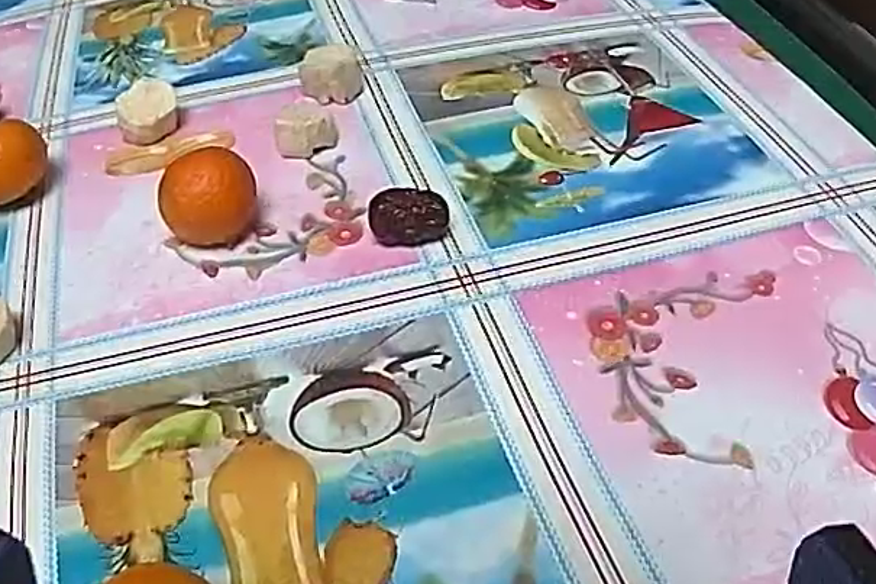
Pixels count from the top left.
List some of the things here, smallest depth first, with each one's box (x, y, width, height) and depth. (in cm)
orange fruit: [158, 148, 100, 98], 27.3 cm
beige cube: [274, 103, 63, 56], 31.7 cm
beige cube: [113, 78, 68, 67], 33.2 cm
beige cube: [298, 43, 65, 61], 34.1 cm

